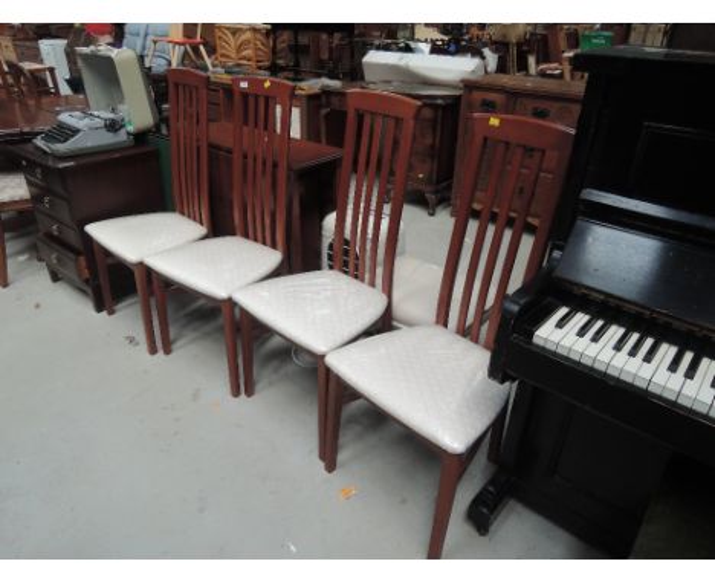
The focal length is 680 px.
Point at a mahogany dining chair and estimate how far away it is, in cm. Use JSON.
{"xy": [459, 355], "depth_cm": 161.1}
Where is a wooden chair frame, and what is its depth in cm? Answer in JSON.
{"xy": [511, 202], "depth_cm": 158.8}
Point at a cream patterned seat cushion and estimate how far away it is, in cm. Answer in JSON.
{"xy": [425, 382], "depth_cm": 151.5}
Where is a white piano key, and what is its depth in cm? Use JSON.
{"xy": [694, 384], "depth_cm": 119.3}
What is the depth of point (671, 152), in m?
1.348
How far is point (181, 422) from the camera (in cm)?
198.4
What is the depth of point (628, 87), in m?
1.349
